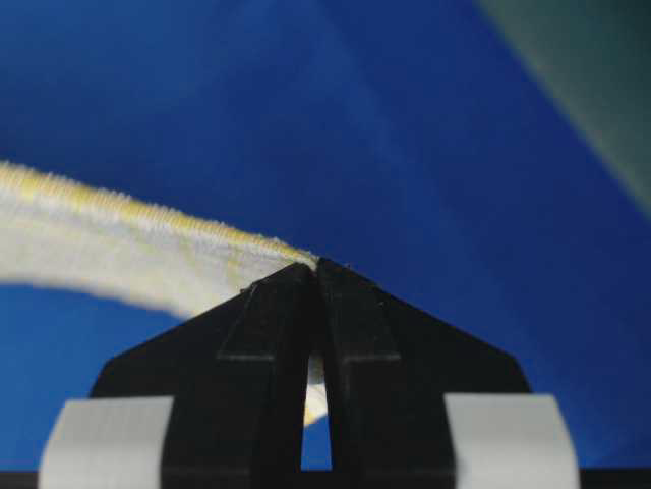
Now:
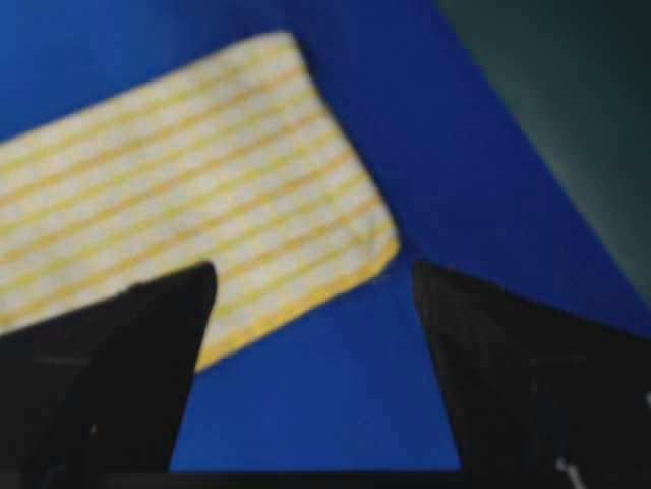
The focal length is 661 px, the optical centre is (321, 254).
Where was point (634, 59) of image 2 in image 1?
out of view
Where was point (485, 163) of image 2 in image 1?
[459, 74]
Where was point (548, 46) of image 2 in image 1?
out of view
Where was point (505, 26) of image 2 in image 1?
out of view
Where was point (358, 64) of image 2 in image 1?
out of view
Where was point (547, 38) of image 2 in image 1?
out of view
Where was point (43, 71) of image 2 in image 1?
[65, 25]
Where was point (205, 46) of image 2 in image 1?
out of view
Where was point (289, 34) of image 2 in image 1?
out of view
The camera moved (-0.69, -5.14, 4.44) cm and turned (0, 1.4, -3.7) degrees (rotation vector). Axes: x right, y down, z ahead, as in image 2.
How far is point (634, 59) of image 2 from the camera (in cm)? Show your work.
Same point in image 1: out of view, so can't triangulate
Depth ≈ 35.5 cm
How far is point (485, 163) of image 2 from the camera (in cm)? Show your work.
Same point in image 1: (459, 74)
Lens distortion: small
Without the rotation = (459, 74) rotated by (0, -1.4, 3.7) degrees = (453, 84)
Disparity in y = 84 - 163 = -79 px
Pixels from centre = 84 - 254 = -170 px
Depth = (focal length × move down - pixels from centre × move ahead) / disparity = (661 × (-5.14) - (-170) × 4.44) / (-79) = (-3397.54 - (-754.8)) / (-79) = -2642.74 / (-79) = 33.5 cm
